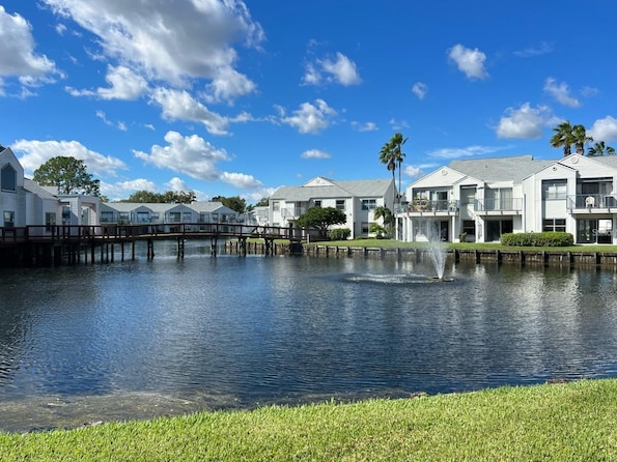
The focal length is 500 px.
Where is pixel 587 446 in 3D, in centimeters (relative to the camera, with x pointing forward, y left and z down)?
(566, -314, 243)

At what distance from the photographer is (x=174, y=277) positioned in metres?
34.8

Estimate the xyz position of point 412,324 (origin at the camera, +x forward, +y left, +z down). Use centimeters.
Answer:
(1770, -367, 332)

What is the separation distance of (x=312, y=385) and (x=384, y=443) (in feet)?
17.3

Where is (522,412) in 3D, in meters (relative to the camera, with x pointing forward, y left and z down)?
(6.93, -2.95, 2.52)

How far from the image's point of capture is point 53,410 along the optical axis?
9469 mm

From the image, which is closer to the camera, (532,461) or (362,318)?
(532,461)

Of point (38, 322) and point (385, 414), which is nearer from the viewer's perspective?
point (385, 414)

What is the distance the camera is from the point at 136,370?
12.3m

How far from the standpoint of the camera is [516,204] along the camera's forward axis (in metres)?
49.2

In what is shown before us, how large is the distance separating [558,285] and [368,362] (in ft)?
63.9

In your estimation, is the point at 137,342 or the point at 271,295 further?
the point at 271,295

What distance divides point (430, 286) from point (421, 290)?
1.85 m

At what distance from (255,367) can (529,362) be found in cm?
695

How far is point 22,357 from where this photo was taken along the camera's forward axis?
528 inches

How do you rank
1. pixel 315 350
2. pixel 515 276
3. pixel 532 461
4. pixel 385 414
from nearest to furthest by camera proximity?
1. pixel 532 461
2. pixel 385 414
3. pixel 315 350
4. pixel 515 276

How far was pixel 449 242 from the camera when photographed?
5145 centimetres

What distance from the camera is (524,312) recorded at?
65.2 feet

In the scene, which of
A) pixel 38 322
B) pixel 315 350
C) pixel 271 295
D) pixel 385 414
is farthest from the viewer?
pixel 271 295

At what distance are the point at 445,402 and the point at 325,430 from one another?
91.2 inches

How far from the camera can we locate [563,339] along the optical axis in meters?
15.2

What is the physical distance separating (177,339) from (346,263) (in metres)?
29.1

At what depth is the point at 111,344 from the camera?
1500cm
